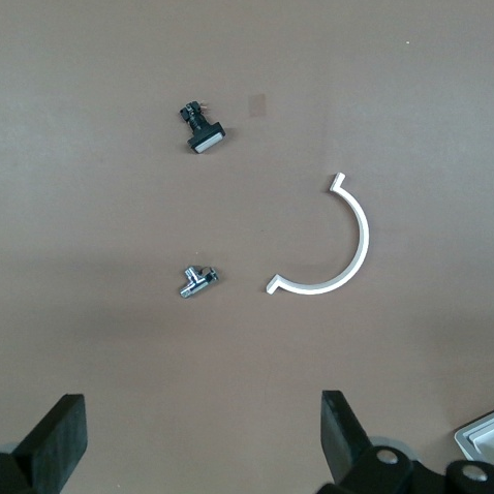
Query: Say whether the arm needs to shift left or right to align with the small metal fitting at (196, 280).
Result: My answer: left.
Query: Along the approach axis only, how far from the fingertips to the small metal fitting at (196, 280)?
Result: Roughly 41.1 centimetres.
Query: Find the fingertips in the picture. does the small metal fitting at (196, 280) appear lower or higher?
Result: In the picture, the small metal fitting at (196, 280) appears higher than the fingertips.
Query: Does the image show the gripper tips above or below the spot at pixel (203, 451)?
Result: The gripper tips appear above the spot at pixel (203, 451) in the image.
